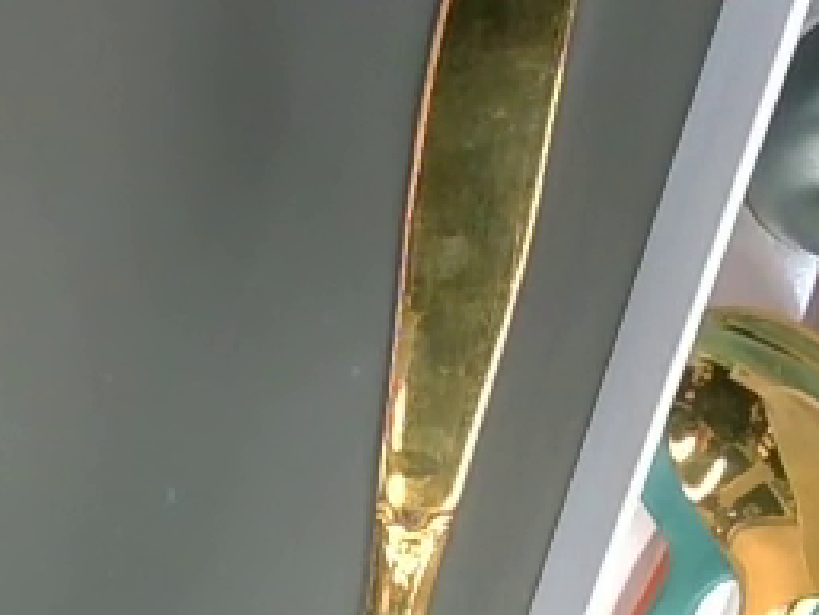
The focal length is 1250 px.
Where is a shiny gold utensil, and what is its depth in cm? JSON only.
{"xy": [508, 11], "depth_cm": 17.6}
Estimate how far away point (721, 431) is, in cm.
16.9
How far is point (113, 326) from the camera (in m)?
0.201
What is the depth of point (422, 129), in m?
0.185
